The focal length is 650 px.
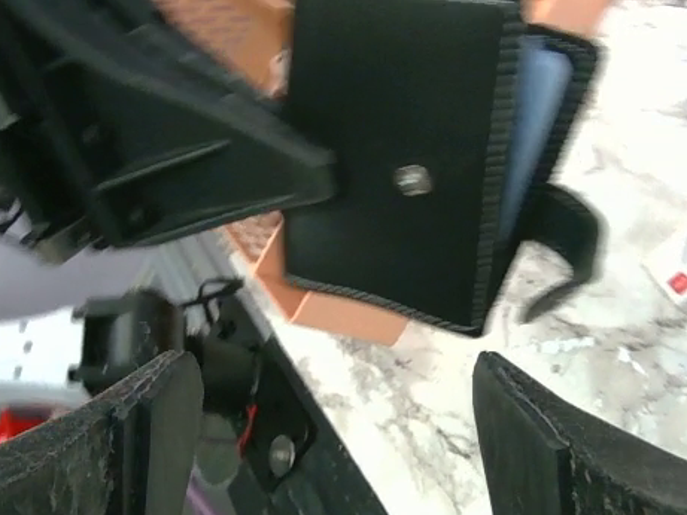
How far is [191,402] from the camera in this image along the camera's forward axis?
14.0cm

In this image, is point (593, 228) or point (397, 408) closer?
point (593, 228)

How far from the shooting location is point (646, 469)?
76 millimetres

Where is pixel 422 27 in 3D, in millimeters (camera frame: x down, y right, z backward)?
(-53, 18, -152)

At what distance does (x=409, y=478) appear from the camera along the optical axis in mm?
405

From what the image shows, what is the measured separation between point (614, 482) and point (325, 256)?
0.145m

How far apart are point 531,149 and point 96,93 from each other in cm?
13.4

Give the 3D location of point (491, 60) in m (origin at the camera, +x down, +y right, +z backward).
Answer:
(-0.045, 0.034, -0.148)

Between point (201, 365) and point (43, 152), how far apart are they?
31.0cm

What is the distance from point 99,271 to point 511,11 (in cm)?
70.2

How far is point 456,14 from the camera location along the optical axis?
0.146 metres

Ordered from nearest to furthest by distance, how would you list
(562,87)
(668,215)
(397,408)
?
(562,87) → (668,215) → (397,408)

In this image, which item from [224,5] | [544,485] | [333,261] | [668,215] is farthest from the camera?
[224,5]

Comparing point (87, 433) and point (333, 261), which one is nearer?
point (87, 433)

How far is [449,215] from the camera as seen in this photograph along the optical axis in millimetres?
175

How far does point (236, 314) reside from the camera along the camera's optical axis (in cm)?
59.9

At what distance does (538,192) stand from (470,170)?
23 millimetres

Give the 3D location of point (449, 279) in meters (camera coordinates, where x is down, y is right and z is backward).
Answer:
(0.006, 0.031, -0.187)

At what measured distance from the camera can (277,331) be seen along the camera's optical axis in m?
0.551

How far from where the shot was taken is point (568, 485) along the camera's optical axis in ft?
0.260

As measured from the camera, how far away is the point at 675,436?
0.294 metres

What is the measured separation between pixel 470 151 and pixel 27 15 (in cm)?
12.9

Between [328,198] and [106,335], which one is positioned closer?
[328,198]
